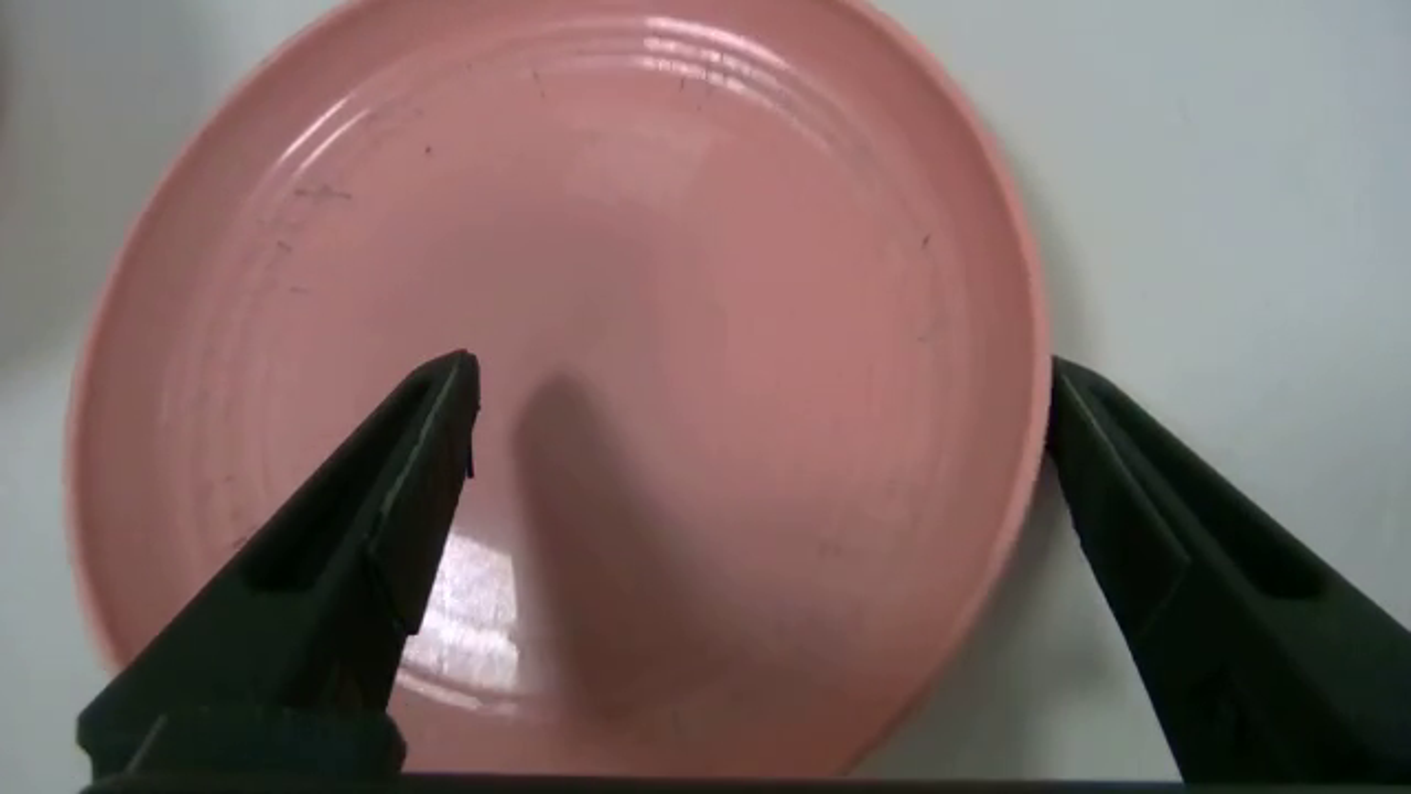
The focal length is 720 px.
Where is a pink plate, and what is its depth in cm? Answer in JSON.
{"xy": [664, 197], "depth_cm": 16.1}
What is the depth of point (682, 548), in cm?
13.9
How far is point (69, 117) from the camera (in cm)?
19.9
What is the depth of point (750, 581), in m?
0.135
